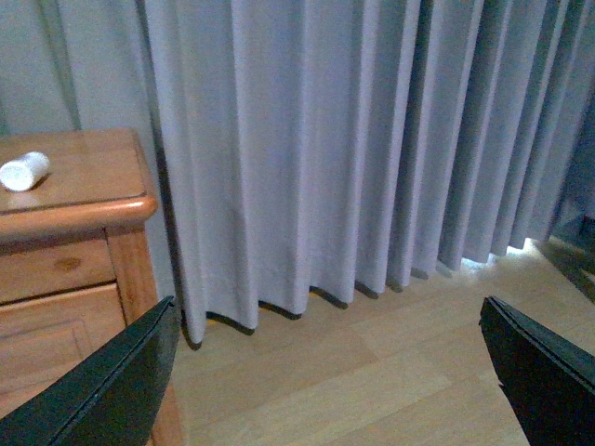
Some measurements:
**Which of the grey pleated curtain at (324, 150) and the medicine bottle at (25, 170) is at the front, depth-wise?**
the medicine bottle

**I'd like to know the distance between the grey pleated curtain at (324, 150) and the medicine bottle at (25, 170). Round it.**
61 cm

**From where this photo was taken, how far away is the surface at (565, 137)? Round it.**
117 cm

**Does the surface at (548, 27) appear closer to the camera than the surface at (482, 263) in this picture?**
yes

